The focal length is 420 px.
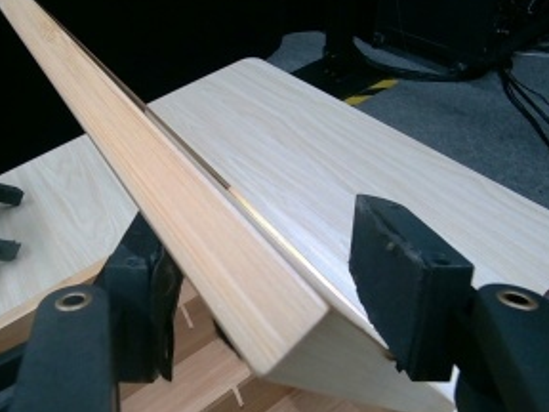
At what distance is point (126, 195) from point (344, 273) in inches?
10.51

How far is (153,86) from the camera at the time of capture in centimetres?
120.1

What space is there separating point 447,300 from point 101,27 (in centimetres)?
115.0

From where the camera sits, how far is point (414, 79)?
1.617 m

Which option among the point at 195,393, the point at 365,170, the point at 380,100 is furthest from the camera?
the point at 380,100

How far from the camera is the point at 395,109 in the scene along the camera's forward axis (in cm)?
151.6

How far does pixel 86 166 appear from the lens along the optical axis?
1.715 ft

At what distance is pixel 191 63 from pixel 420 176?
99.7cm

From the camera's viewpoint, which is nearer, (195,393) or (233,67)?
(195,393)

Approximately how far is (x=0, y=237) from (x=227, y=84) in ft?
1.232

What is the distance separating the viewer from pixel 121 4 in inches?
40.05

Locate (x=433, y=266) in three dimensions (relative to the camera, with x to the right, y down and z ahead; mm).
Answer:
(26, 10, 71)

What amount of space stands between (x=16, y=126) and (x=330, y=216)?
2.909 ft

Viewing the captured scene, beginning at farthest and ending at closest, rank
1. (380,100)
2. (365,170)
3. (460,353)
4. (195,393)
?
(380,100), (365,170), (195,393), (460,353)

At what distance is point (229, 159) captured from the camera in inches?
19.99

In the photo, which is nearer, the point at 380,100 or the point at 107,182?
the point at 107,182

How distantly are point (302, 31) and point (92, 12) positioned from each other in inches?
36.31

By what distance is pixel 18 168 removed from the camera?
20.91 inches

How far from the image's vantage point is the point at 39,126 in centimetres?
99.1

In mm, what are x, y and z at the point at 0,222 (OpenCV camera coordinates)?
(-327, 20, 464)

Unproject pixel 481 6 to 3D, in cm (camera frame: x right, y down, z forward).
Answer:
(68.1, -66.1, 143.2)

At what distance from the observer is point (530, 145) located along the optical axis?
4.407 ft

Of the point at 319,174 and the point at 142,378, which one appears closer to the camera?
the point at 142,378
